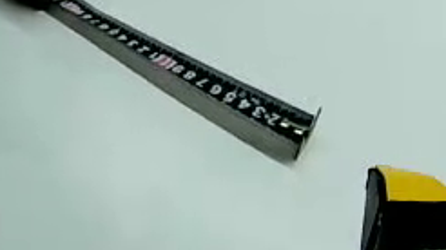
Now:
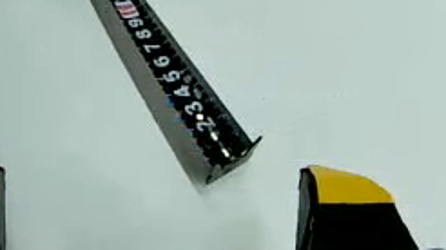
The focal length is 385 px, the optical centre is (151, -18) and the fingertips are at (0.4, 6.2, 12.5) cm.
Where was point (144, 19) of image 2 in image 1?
[182, 64]
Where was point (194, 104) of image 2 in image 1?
[258, 109]
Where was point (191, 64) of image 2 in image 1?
[239, 82]
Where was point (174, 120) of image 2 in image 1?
[250, 126]
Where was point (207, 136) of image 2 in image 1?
[280, 126]
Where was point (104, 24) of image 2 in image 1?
[150, 80]
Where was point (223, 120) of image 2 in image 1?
[285, 110]
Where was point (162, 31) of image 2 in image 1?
[203, 68]
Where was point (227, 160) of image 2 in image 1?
[303, 135]
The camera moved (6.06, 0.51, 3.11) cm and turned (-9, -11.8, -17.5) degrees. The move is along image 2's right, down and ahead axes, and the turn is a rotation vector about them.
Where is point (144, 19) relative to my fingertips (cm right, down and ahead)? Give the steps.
In image 1: (182, 64)
Lens distortion: small
Corrected for the turn = (182, 64) rotated by (9, 11.8, 17.5) degrees = (244, 22)
Shift in x = 244 - 144 = 100 px
Pixels from centre = 244 - 151 = 93 px
Depth = (focal length × move right - pixels from centre × move ahead) / shift = (385 × 6.06 - 93 × 3.11) / 100 = (2333.1 - 289.23) / 100 = 2043.87 / 100 = 20.4 cm
Right of the camera = (x - centre x) × depth / focal length = (144 - 151) × 20.4 / 385 = -0.4 cm
Down from the camera = (y - centre y) × depth / focal length = (19 - (-18)) × 20.4 / 385 = 2.0 cm
Offset = (right, down, depth) - fingertips = (-0.4, 2.0, 20.4) - (0.4, 6.2, 12.5) = (-0.8, -4.2, 7.9) cm
Would the fingertips close on that exact spot? no
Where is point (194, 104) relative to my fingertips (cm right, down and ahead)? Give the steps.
In image 1: (258, 109)
Lens distortion: significant, but it mostly cancels in the depth
Corrected for the turn = (258, 109) rotated by (9, 11.8, 17.5) degrees = (305, 91)
Shift in x = 305 - 194 = 111 px
Pixels from centre = 305 - 151 = 154 px
Depth = (focal length × move right - pixels from centre × move ahead) / shift = (385 × 6.06 - 154 × 3.11) / 111 = (2333.1 - 478.94) / 111 = 1854.16 / 111 = 16.7 cm
Right of the camera ≈ 1.9 cm
Down from the camera ≈ 5.5 cm
Offset = (right, down, depth) - fingertips = (1.9, 5.5, 16.7) - (0.4, 6.2, 12.5) = (1.5, -0.7, 4.2) cm
Would the fingertips close on that exact spot? no
